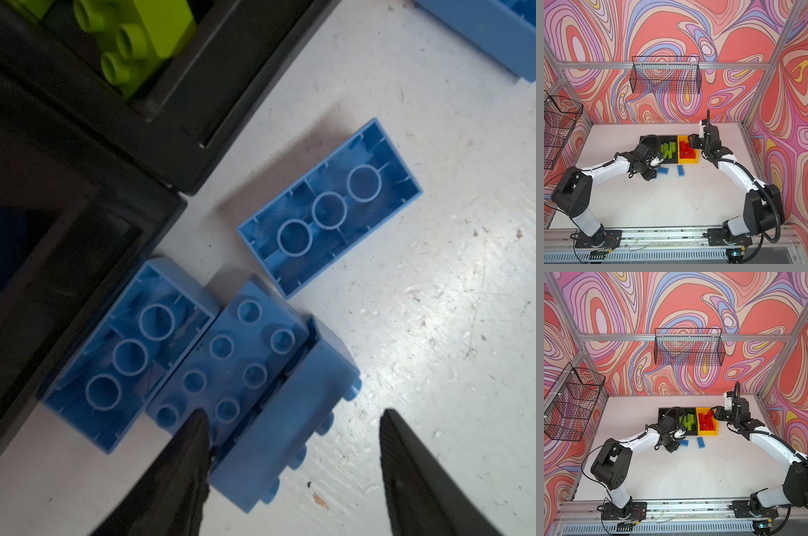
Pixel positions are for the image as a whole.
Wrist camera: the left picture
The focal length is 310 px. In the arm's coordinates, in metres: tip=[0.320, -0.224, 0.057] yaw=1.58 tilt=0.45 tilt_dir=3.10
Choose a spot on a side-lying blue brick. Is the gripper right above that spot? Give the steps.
Side-lying blue brick: pixel (280, 457)
Going straight down, the gripper lands at: (291, 406)
Gap right in the picture ~ -0.003 m
Gap up in the picture ~ -0.018 m
Picture right, in the arm's axes = (cos(yaw), sin(yaw)) = (cos(1.58), sin(1.58)) = (-0.009, 1.000)
Picture up, in the arm's axes = (-sin(yaw), cos(yaw)) = (-1.000, -0.009)
Move = gap right * picture right + gap up * picture up = -0.003 * (-0.009, 1.000) + (-0.018) * (-1.000, -0.009) = (0.018, -0.003) m
Goal = tip + move = (0.320, -0.224) + (0.018, -0.003) = (0.338, -0.227) m
Distance to move = sqrt(0.018**2 + (-0.003)**2) = 0.018 m
Lined up (within 0.02 m)? 0.018 < 0.02, so yes
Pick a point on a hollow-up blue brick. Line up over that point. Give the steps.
Hollow-up blue brick: pixel (129, 358)
Going straight down, the gripper lands at: (291, 406)
Gap right in the picture ~ -0.061 m
Gap up in the picture ~ 0.014 m
Picture right, in the arm's axes = (cos(yaw), sin(yaw)) = (cos(1.58), sin(1.58)) = (-0.009, 1.000)
Picture up, in the arm's axes = (-sin(yaw), cos(yaw)) = (-1.000, -0.009)
Move = gap right * picture right + gap up * picture up = -0.061 * (-0.009, 1.000) + 0.014 * (-1.000, -0.009) = (-0.013, -0.061) m
Goal = tip + move = (0.320, -0.224) + (-0.013, -0.061) = (0.307, -0.285) m
Distance to move = sqrt((-0.013)**2 + (-0.061)**2) = 0.062 m
Lined up before the move (within 0.02 m)? 0.062 >= 0.02, so no
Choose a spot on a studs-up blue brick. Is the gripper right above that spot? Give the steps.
Studs-up blue brick: pixel (228, 355)
Going straight down, the gripper lands at: (291, 406)
Gap right in the picture ~ -0.023 m
Gap up in the picture ~ 0.015 m
Picture right, in the arm's axes = (cos(yaw), sin(yaw)) = (cos(1.58), sin(1.58)) = (-0.009, 1.000)
Picture up, in the arm's axes = (-sin(yaw), cos(yaw)) = (-1.000, -0.009)
Move = gap right * picture right + gap up * picture up = -0.023 * (-0.009, 1.000) + 0.015 * (-1.000, -0.009) = (-0.015, -0.023) m
Goal = tip + move = (0.320, -0.224) + (-0.015, -0.023) = (0.305, -0.247) m
Distance to move = sqrt((-0.015)**2 + (-0.023)**2) = 0.027 m
Lined up (within 0.02 m)? 0.027 >= 0.02, so no
